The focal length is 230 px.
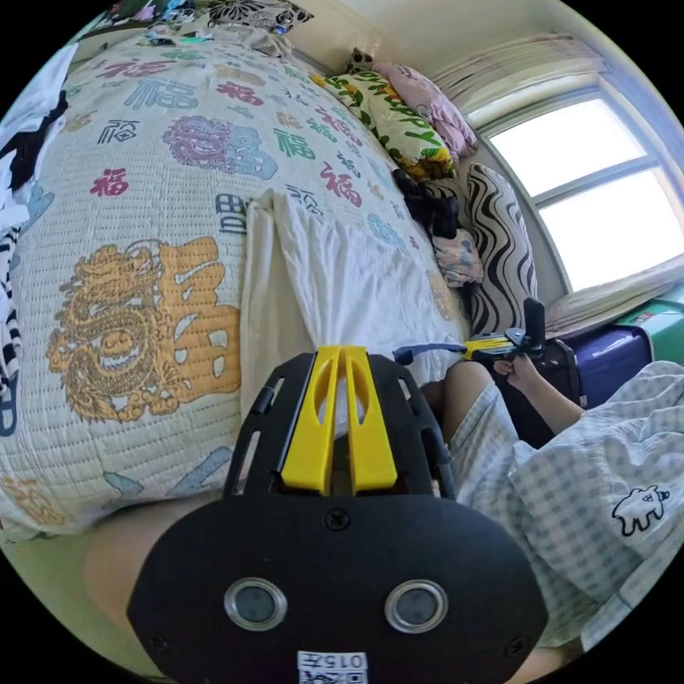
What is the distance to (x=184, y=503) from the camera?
185 millimetres

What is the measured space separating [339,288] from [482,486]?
1.570 ft

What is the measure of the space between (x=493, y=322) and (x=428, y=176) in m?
1.19

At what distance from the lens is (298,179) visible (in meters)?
0.41

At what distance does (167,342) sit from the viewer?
0.19 metres

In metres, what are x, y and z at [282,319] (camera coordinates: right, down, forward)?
(-0.081, -0.030, 0.298)

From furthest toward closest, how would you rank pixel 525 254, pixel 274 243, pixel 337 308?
1. pixel 525 254
2. pixel 337 308
3. pixel 274 243

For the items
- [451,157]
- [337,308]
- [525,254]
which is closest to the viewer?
[337,308]

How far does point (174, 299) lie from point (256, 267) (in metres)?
0.12

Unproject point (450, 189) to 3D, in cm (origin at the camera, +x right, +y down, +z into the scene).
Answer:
(72.7, -102.7, 121.5)

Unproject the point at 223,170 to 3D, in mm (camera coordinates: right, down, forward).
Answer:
(-199, -285, 282)

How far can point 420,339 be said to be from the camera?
54.5 centimetres

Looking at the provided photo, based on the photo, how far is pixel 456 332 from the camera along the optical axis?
784 millimetres

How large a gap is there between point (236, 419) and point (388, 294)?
0.40 meters

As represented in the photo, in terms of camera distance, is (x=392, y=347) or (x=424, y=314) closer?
(x=392, y=347)

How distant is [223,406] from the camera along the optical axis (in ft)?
0.70

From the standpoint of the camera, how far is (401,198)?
2.775 feet

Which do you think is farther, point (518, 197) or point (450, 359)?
point (518, 197)

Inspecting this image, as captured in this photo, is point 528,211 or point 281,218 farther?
point 528,211

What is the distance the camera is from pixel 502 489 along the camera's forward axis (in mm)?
307

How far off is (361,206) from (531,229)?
5.189ft

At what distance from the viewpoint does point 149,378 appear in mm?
168

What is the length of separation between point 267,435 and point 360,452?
32mm
